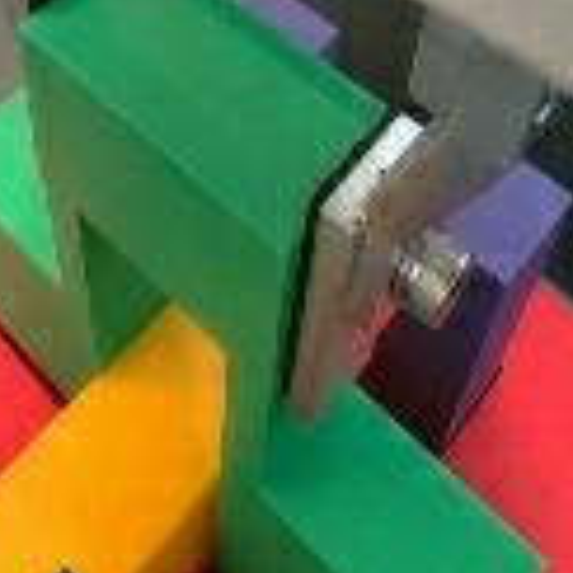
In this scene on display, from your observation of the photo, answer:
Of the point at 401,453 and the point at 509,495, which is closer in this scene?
the point at 401,453

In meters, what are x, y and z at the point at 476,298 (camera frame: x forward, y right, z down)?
(0.182, 0.043, 0.003)

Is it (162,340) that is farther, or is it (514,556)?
(162,340)

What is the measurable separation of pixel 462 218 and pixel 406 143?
0.229ft

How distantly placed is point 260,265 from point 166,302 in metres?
0.09

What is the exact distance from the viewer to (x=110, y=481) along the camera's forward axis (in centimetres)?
16.7

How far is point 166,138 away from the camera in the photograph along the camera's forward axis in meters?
0.12

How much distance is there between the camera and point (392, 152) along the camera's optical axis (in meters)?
0.12

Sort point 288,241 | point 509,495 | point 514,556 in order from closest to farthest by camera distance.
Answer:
point 288,241 → point 514,556 → point 509,495

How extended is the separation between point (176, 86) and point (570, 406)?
0.15 meters

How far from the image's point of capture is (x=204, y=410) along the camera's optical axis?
0.592 ft

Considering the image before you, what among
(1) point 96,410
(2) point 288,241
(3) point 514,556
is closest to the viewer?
(2) point 288,241

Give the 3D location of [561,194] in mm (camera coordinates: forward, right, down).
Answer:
(193, 64, -16)

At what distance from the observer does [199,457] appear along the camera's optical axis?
174 millimetres

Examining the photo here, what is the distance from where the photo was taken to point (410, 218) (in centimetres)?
11.0

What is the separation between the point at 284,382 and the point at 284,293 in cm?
2.6

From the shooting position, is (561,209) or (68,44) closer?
(68,44)

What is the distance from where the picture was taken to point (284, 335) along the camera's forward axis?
0.417 ft

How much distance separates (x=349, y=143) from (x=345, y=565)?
0.06m

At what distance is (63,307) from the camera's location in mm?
178

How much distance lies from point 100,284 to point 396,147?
0.08 metres

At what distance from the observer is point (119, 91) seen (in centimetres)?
12.6

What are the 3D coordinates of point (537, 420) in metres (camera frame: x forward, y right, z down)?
(0.227, 0.072, 0.030)
